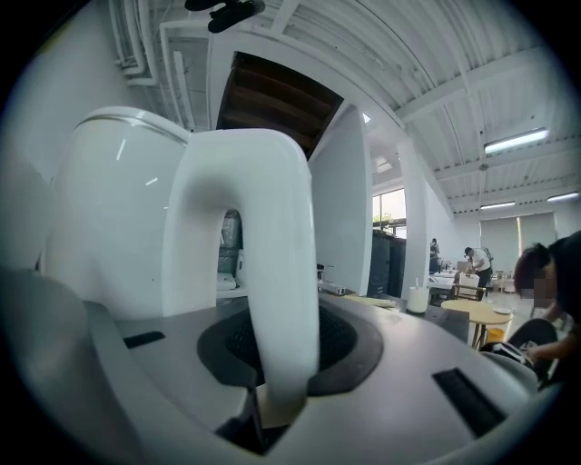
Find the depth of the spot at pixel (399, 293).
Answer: 4.7 ft
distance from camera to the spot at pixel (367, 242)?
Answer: 3.3 ft
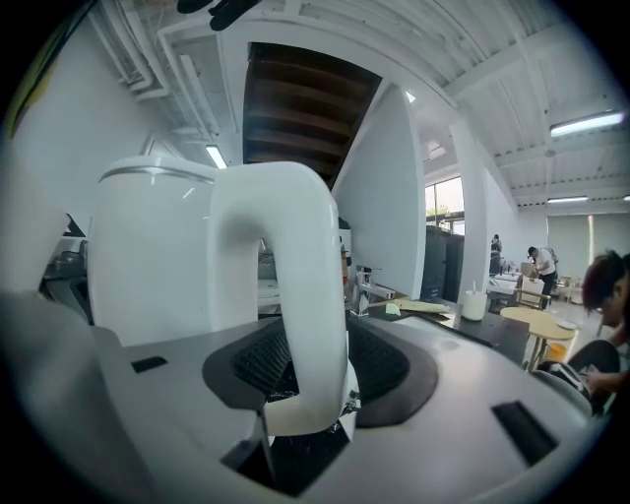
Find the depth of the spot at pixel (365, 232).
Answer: 4.9 ft
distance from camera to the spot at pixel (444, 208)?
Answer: 18.4 ft
